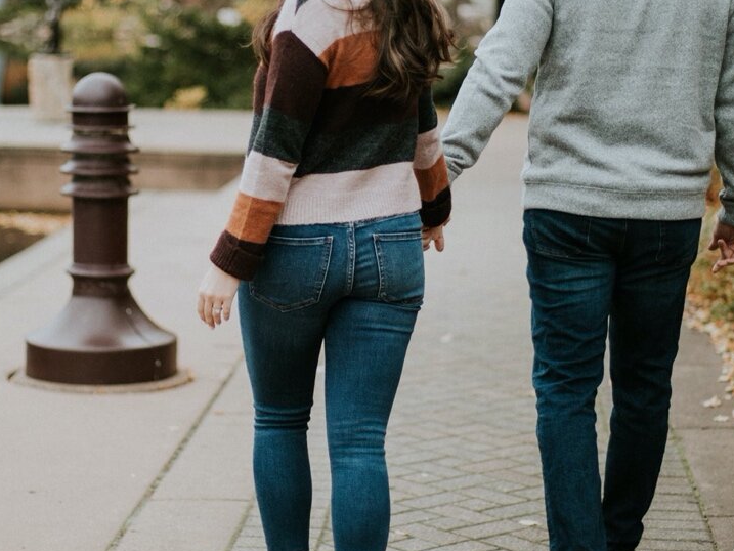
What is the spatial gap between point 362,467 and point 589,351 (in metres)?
0.66

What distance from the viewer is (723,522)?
15.7 feet

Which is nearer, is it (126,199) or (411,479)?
(411,479)

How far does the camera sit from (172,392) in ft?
21.7

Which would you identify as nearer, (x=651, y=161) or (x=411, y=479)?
(x=651, y=161)

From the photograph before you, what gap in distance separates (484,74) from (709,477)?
6.94 feet

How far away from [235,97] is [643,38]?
19608 millimetres

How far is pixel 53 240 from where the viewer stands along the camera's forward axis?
11.2 meters

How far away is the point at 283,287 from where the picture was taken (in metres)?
3.48

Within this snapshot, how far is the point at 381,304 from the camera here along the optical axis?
11.5ft

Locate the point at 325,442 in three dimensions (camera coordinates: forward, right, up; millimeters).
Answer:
(5820, -148, -587)

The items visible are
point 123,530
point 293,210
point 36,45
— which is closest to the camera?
point 293,210

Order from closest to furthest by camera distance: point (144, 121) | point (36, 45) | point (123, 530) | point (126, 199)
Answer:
point (123, 530) < point (126, 199) < point (144, 121) < point (36, 45)

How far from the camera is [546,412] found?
3.92 m

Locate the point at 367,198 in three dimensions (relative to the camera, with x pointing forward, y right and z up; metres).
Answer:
(3.47, 0.00, 0.16)

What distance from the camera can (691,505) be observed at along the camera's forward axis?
498 cm

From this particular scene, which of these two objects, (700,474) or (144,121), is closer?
(700,474)

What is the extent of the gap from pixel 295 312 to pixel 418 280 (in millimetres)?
280

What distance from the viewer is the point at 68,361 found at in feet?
21.8

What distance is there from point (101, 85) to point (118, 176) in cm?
38

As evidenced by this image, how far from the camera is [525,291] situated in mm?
8835

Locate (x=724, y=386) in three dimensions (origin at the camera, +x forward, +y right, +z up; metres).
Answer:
(6.58, 1.41, -0.44)

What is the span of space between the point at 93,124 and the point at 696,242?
11.0 feet
